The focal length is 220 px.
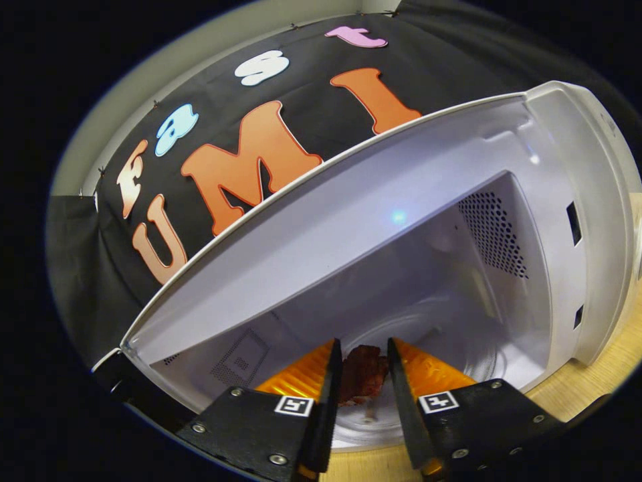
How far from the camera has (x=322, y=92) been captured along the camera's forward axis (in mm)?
452

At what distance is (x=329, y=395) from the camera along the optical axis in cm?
6.6

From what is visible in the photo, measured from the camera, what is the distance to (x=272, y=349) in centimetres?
29.7

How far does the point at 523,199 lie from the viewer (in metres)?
0.052

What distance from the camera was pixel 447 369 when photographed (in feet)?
0.229

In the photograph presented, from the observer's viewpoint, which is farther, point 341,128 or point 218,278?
point 341,128

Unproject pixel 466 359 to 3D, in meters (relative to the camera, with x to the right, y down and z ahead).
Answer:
(0.131, 0.129, 0.137)

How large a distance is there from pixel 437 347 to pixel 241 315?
21.3 cm

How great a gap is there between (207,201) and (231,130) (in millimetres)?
232

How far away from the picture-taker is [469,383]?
53 mm

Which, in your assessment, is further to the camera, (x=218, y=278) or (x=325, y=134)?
(x=325, y=134)

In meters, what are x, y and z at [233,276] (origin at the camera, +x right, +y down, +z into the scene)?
(-0.030, 0.013, 0.069)

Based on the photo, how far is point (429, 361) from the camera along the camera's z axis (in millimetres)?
83

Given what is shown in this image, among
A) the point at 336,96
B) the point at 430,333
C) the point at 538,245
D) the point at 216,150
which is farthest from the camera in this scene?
the point at 216,150

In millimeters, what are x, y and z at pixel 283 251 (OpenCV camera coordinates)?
(-11, 4, 65)

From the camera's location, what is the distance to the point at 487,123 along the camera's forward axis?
4.7cm

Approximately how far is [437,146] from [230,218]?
1.757ft

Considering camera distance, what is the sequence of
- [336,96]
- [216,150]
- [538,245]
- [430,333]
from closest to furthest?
1. [538,245]
2. [430,333]
3. [336,96]
4. [216,150]

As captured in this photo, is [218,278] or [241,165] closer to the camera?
[218,278]

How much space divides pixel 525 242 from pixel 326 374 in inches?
4.70

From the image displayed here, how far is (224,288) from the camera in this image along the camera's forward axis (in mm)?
70

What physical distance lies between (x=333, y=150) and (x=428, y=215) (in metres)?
0.469

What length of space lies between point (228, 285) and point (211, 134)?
2.110 feet
